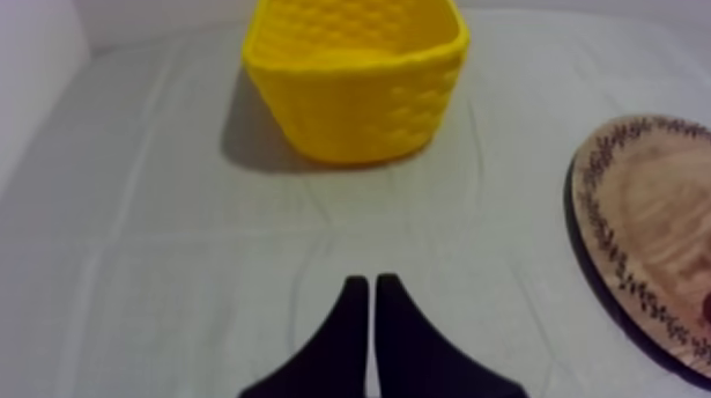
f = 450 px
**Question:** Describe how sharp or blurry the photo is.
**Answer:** slightly blurry

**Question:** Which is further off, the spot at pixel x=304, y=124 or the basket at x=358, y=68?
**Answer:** Between the basket at x=358, y=68 and the spot at pixel x=304, y=124, the one that lies farther from the camera is the spot at pixel x=304, y=124.

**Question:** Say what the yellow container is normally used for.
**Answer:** holding or storing small items

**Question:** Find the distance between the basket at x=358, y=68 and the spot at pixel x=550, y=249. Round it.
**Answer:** Measured point to point, the basket at x=358, y=68 and the spot at pixel x=550, y=249 are 8 inches apart.

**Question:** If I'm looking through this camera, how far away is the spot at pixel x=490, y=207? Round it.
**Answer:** From where the picture was taken, the spot at pixel x=490, y=207 is about 15 inches away.

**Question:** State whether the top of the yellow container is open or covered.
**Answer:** open

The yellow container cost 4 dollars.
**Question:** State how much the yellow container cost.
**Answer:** The yellow container cost 4 dollars.

